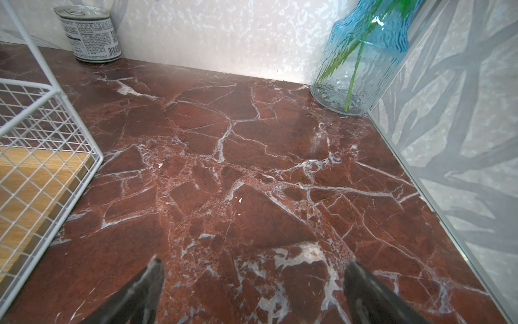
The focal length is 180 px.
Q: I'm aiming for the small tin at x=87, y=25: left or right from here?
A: For the small tin at x=87, y=25, it's left.
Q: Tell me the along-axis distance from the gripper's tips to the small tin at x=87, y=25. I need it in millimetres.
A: Around 289 millimetres to go.
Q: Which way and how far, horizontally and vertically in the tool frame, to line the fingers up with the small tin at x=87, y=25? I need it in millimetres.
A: Shift 270 millimetres to the left and 143 millimetres up.
